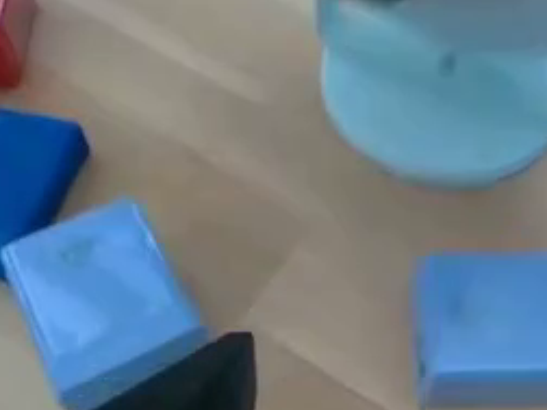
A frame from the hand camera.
1. Range to the spot at pixel (363, 27)? In inches, please. A rough figure will do. Spell it out.
twelve inches
2. Which object, the spot at pixel (144, 142) or the spot at pixel (68, 324), has more distance to the camera?
the spot at pixel (144, 142)
3. How far does the camera sit from the lavender block at pixel (504, 322)? In inches, please. A rough figure will do. Spell it out.
eight inches
4. Camera-wise, the spot at pixel (493, 161) or the spot at pixel (68, 70), which is closer?
the spot at pixel (493, 161)
5. What's the z-distance of the spot at pixel (159, 319) from the camera? In inches, please. A rough figure will do. Spell it out.
nine inches
6. Would you say the spot at pixel (231, 356) sits under 6.7 inches away from the camera?
yes
